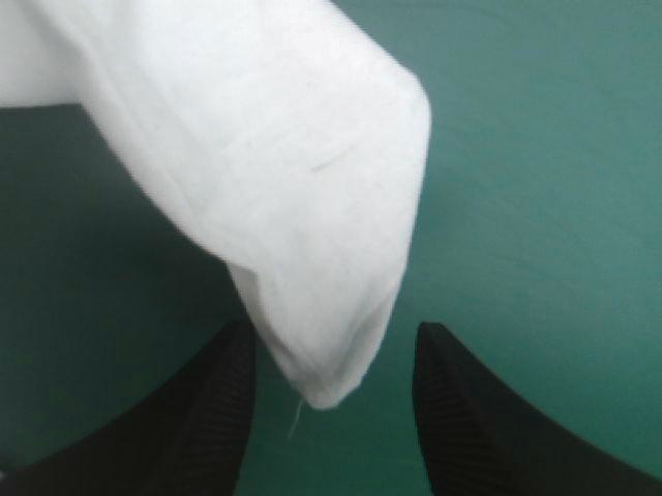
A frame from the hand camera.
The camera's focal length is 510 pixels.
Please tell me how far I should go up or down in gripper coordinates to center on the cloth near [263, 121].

Shift 5.3cm up.

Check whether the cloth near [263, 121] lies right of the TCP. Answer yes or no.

No

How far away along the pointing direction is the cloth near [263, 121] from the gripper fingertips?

It's 1.9cm.

